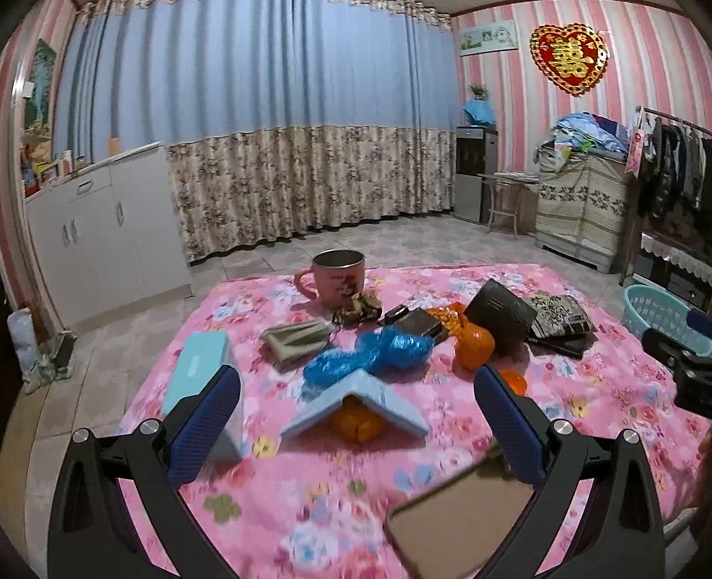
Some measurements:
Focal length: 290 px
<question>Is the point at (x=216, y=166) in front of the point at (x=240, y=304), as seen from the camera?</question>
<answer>no</answer>
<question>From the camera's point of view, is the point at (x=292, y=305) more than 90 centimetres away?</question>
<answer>no</answer>
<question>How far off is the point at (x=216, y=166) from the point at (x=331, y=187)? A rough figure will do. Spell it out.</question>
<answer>one hundred one centimetres</answer>
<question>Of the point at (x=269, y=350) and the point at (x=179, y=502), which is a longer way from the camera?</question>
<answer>the point at (x=269, y=350)</answer>
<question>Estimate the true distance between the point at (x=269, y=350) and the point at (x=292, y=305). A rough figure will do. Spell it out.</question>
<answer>eleven centimetres</answer>
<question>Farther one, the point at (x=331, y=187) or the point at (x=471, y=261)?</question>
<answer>the point at (x=331, y=187)</answer>
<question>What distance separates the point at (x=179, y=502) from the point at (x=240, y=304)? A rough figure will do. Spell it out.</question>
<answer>forty-four centimetres</answer>
